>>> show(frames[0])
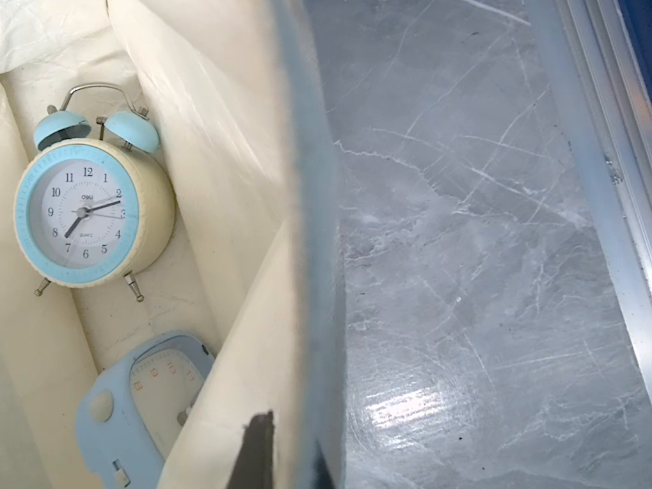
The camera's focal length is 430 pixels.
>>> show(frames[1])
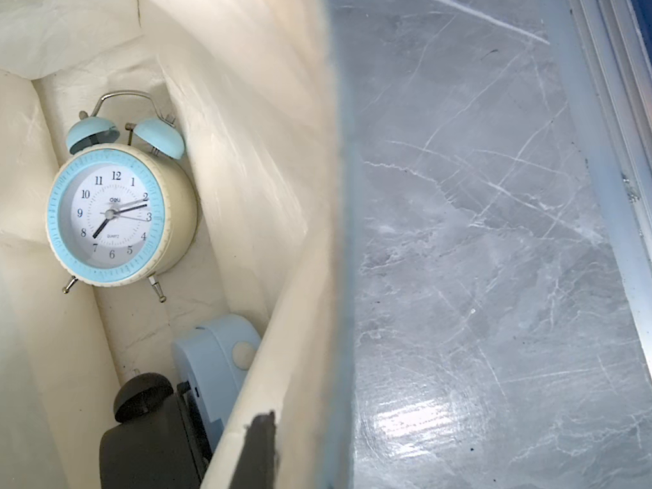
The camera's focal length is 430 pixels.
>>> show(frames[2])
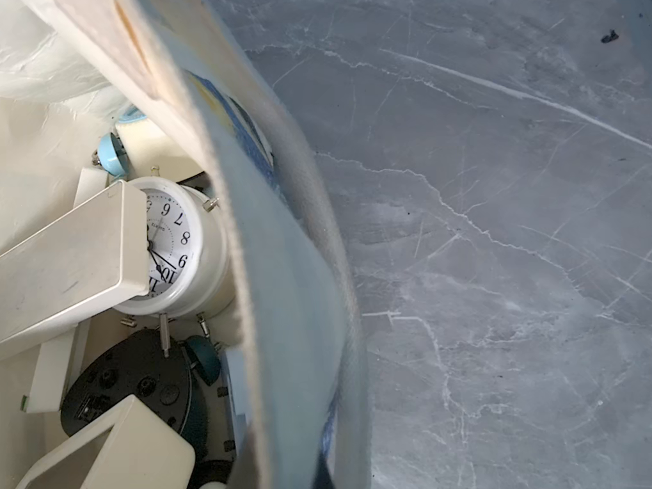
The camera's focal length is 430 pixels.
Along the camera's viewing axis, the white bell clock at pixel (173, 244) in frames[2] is 262mm out.
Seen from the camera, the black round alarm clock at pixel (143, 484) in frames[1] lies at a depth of 220mm.
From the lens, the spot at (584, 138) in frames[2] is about 350mm away.
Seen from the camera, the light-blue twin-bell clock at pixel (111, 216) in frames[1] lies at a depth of 262mm.
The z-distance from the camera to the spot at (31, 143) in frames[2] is 290mm.
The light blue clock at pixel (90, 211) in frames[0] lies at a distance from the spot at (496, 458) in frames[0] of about 306mm.
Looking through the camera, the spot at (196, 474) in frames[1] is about 222mm away.
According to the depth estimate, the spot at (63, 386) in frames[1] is 285mm from the camera.
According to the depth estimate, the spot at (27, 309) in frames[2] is 254mm from the camera.
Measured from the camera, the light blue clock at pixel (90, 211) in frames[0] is 250mm away.
